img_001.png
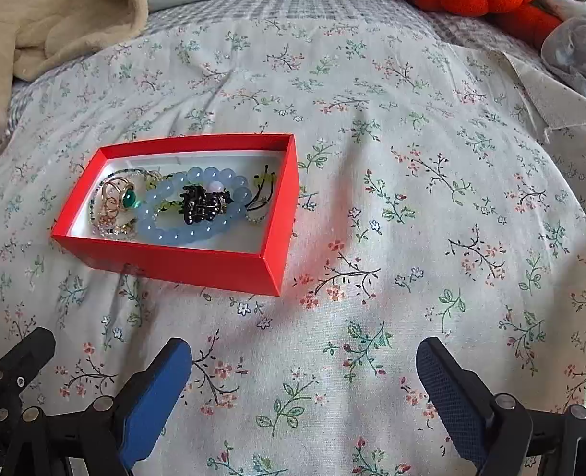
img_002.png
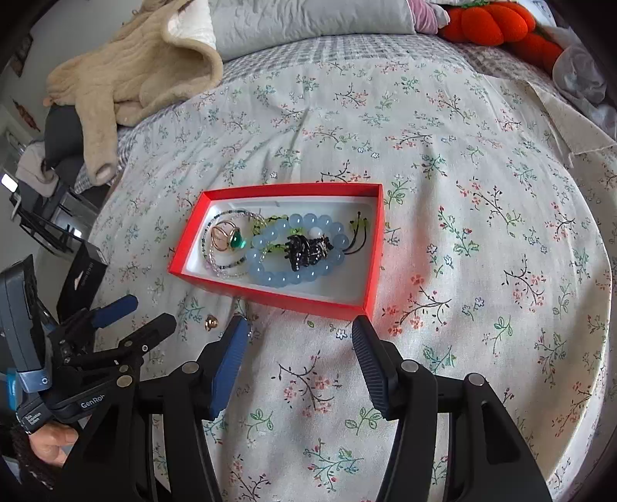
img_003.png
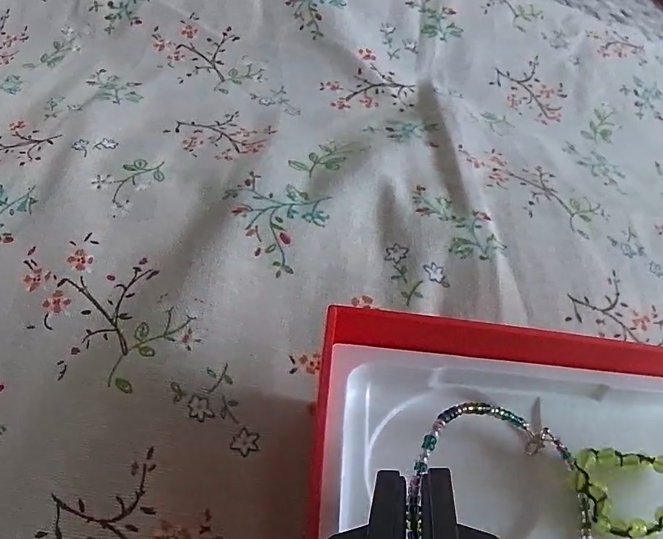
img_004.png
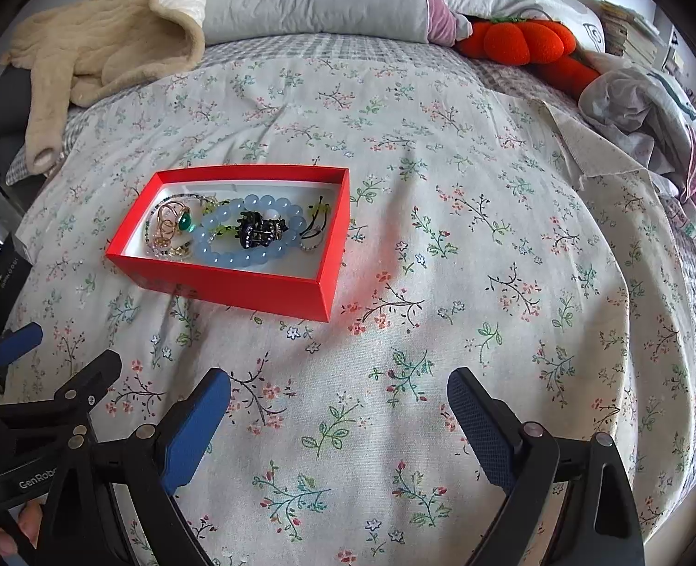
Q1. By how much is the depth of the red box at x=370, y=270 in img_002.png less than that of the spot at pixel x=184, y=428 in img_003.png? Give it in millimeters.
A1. 31 mm

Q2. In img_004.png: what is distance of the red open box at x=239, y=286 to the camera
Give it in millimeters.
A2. 166 mm

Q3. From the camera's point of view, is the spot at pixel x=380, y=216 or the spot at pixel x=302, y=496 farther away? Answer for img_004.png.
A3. the spot at pixel x=380, y=216

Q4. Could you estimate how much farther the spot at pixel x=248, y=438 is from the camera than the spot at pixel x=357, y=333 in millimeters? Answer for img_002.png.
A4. 47 mm

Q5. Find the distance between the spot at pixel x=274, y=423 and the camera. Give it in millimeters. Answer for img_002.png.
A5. 162 mm

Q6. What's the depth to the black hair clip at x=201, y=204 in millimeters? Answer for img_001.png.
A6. 171 mm

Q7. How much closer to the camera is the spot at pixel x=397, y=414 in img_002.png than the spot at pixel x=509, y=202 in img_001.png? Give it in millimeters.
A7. 157 mm

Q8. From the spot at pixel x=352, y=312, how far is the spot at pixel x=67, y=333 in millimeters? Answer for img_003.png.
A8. 112 mm

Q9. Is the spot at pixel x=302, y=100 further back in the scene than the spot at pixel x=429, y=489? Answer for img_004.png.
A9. yes

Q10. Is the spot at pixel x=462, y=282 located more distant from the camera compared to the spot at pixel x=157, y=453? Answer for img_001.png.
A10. yes

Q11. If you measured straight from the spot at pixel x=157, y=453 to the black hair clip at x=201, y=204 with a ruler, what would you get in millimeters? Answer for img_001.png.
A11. 160 mm

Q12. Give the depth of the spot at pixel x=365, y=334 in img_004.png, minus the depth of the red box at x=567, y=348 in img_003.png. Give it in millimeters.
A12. 41 mm

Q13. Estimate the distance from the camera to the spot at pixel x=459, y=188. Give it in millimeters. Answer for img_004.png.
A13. 262 mm

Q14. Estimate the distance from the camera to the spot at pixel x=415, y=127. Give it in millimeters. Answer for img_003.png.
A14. 302 mm

